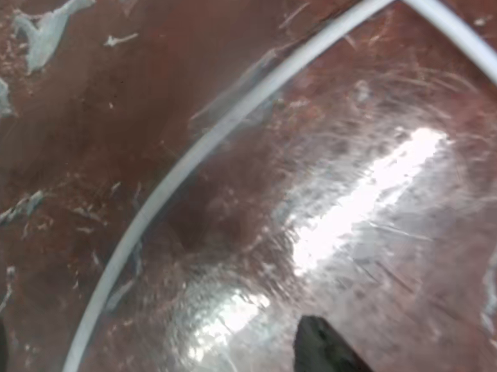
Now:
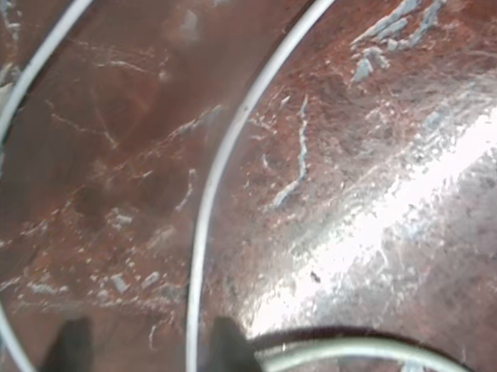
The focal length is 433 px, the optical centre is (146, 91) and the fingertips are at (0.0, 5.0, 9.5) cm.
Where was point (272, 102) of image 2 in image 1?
[101, 189]
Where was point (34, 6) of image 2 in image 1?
out of view
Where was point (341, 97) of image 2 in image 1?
[178, 183]
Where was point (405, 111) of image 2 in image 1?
[251, 200]
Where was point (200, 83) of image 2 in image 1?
[15, 164]
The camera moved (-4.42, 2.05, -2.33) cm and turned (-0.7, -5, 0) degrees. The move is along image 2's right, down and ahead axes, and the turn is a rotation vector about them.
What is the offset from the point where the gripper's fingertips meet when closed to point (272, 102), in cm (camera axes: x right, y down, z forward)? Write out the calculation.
Same point in image 1: (101, 189)
Lens distortion: small
Without the rotation = (101, 189) rotated by (0.7, 5, 0) degrees = (139, 183)
Shift in x = 139 - 272 = -133 px
Pixels from centre = 139 - 146 = -7 px
Depth = (focal length × move right - pixels from centre × move ahead) / shift = (433 × (-4.42) - (-7) × (-2.33)) / (-133) = (-1913.86 - 16.31) / (-133) = -1930.17 / (-133) = 14.5 cm
Right of the camera = (x - centre x) × depth / focal length = (272 - 146) × 14.5 / 433 = 4.2 cm
Down from the camera = (y - centre y) × depth / focal length = (102 - 91) × 14.5 / 433 = 0.4 cm
From the fingertips = (right, down, depth) - fingertips = (4.2, 0.4, 14.5) - (0.0, 5.0, 9.5) = (4.2, -4.6, 5.0) cm
Between the fingers? no
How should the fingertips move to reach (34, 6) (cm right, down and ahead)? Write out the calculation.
Same point in image 1: out of view, so can't triangulate
Estimated depth ≈ 15.2 cm
Right of the camera ≈ -3.9 cm
Down from the camera ≈ -2.8 cm
From the fingertips = (right, down, depth) - fingertips = (-3.9, -2.8, 15.2) - (0.0, 5.0, 9.5) = (-3.9, -7.8, 5.7) cm
Between the fingers? no
